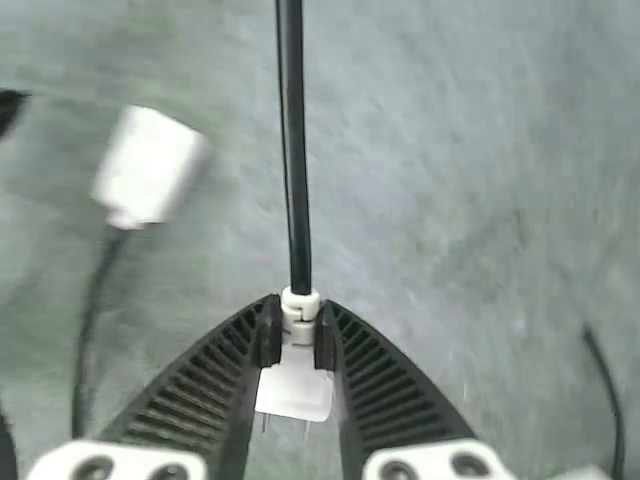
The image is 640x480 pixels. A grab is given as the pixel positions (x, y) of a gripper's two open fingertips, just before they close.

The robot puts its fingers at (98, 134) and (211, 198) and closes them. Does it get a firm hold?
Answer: Yes

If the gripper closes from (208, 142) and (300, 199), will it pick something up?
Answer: No

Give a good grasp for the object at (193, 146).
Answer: [[102, 148], [201, 197]]

